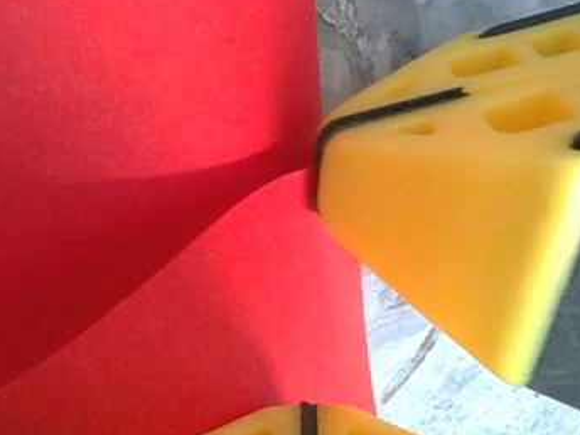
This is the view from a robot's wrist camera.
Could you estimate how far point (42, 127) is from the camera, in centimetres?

7.7 cm.

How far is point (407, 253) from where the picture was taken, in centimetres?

9.2 cm.

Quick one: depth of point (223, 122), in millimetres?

96 mm.

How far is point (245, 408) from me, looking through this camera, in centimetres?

10.8 cm.

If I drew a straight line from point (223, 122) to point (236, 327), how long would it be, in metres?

0.032 m.

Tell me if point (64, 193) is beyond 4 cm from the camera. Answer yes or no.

Yes.

